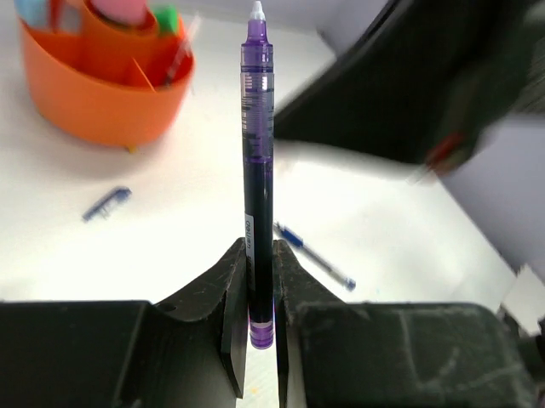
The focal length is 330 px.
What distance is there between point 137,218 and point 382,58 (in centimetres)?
26.5

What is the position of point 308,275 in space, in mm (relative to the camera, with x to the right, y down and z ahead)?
(10, 20, 99)

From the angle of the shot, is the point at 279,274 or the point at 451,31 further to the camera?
the point at 451,31

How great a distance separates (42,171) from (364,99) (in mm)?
295

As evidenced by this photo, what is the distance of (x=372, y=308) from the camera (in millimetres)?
34

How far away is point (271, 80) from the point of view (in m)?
0.097

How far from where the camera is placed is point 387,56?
0.460ft

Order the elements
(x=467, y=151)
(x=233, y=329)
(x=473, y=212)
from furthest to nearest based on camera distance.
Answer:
1. (x=473, y=212)
2. (x=467, y=151)
3. (x=233, y=329)

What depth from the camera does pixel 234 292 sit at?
0.093 m

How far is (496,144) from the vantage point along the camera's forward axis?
2.164ft

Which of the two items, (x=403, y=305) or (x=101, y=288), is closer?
(x=403, y=305)

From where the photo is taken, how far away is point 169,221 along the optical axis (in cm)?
33.8

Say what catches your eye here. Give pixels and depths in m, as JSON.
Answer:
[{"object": "purple pen", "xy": [258, 170], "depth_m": 0.105}]

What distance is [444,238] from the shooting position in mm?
584

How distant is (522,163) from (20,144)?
2.584 ft

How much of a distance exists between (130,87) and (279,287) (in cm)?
30.3

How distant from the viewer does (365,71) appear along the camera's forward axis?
147mm

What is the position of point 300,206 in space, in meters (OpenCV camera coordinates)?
(0.034, -0.004, 0.447)
